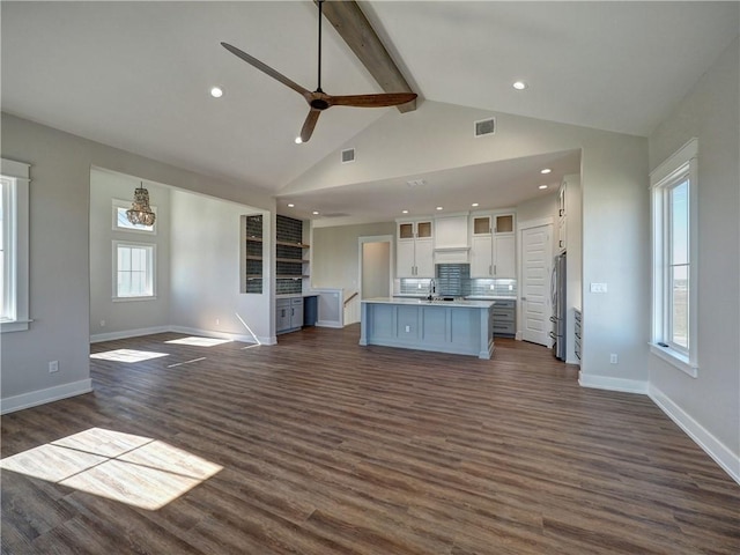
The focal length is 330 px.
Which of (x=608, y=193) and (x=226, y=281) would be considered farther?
(x=226, y=281)

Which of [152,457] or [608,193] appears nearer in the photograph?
[152,457]

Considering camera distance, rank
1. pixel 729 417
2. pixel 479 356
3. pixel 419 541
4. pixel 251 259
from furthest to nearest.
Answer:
pixel 251 259 > pixel 479 356 > pixel 729 417 > pixel 419 541

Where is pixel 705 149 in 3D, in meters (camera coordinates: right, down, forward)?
(2.63, -1.00, 2.60)

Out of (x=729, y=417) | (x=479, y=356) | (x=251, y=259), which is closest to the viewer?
(x=729, y=417)

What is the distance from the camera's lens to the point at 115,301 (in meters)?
6.96

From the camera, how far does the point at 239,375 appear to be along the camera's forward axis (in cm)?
448

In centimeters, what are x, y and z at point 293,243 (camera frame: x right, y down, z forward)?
(-188, -83, 812)

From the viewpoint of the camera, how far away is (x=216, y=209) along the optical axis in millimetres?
7184

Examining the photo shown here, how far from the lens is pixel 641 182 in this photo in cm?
374

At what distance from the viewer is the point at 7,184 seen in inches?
129

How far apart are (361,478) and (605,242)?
372 centimetres

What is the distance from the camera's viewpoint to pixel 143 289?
7574 millimetres

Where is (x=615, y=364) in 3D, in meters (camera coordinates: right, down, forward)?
(2.88, 1.02, 3.89)

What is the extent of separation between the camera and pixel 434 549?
160 centimetres

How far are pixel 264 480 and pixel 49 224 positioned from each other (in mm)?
3568

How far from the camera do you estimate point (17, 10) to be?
2.49 m

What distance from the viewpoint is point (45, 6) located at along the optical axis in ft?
8.27

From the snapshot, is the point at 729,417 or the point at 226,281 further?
the point at 226,281

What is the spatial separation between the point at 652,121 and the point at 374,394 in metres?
4.11

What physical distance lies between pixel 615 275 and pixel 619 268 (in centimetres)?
9

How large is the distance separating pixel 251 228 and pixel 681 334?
268 inches

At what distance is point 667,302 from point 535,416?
1890 mm
